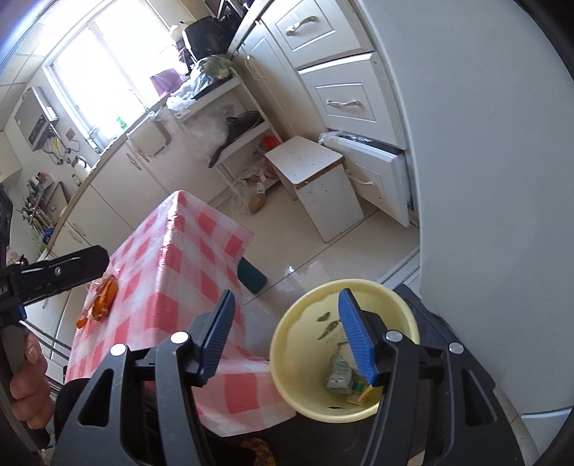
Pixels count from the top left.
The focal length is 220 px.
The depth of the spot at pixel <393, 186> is 46 centimeters.
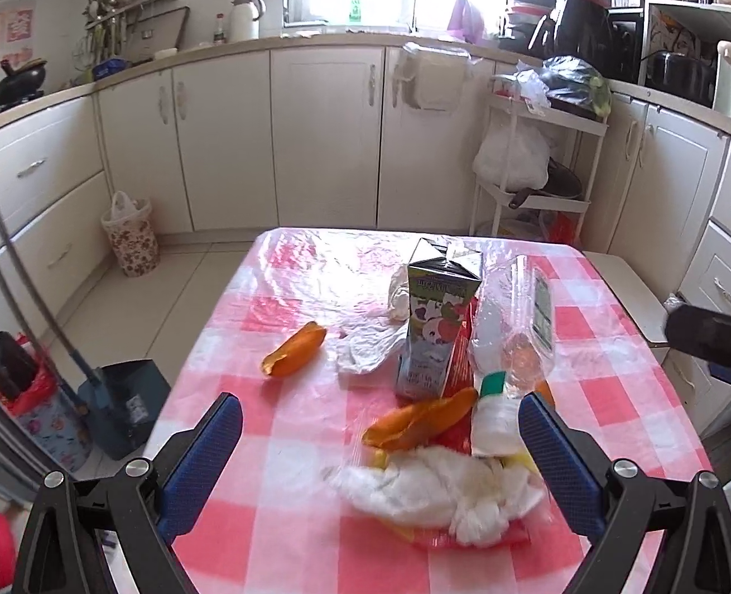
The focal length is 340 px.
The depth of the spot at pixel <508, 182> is 90 centimeters.
